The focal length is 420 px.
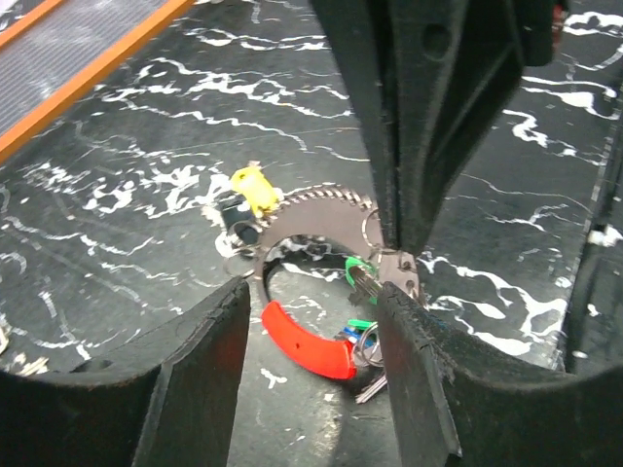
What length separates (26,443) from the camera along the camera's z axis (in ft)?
0.13

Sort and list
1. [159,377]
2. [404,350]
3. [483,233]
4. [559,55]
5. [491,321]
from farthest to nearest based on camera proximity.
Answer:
[559,55] > [483,233] > [491,321] > [404,350] > [159,377]

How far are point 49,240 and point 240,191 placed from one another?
0.548 feet

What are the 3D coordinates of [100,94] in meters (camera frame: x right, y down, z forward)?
(-0.206, -0.136, 0.413)

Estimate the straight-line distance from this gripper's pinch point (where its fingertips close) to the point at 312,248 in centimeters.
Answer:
12.5

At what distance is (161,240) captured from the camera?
12.12 inches

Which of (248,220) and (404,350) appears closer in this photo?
(404,350)

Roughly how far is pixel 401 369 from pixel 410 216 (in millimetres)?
62

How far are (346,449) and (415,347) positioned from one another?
15.3 cm

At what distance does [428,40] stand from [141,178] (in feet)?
0.94

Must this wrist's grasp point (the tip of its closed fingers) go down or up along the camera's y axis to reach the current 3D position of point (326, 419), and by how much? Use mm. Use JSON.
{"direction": "down", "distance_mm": 80}

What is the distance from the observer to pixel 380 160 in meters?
0.14

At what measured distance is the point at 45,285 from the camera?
31.5 cm

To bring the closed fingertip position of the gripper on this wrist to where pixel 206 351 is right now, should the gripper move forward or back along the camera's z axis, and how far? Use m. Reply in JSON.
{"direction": "back", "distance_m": 0.059}

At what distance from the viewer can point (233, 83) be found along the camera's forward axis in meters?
0.37

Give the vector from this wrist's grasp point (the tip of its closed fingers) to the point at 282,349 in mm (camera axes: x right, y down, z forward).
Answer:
(-16, 46, 86)

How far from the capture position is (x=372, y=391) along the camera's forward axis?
22.4 centimetres

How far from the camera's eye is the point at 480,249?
0.25 meters

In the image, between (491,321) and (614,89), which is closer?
(491,321)

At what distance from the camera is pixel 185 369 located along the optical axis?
0.08 m

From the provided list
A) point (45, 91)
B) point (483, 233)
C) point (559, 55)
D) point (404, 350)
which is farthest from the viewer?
point (45, 91)

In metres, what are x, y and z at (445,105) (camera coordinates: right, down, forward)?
(0.043, -0.041, 0.134)

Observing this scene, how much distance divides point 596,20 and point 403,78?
0.29m

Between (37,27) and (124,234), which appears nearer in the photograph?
(124,234)

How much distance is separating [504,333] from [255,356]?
14.0 cm

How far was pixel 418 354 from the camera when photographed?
8.5cm

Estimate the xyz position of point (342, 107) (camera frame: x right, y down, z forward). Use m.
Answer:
(0.024, -0.098, 0.328)
